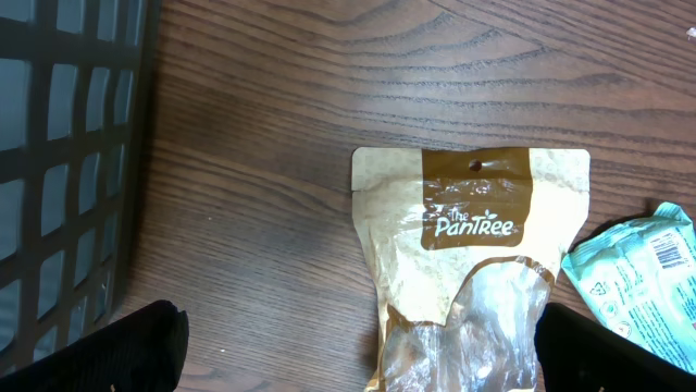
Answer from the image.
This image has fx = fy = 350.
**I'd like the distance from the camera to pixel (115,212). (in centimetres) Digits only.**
18.9

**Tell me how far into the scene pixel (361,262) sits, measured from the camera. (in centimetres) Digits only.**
24.7

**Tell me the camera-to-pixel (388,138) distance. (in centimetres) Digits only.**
22.4

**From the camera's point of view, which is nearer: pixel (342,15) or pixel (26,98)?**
pixel (26,98)

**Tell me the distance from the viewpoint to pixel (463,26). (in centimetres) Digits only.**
20.7

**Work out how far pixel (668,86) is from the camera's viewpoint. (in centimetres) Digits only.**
21.8

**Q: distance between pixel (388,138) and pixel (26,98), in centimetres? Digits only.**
17.0

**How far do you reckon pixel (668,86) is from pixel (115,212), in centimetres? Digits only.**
33.5

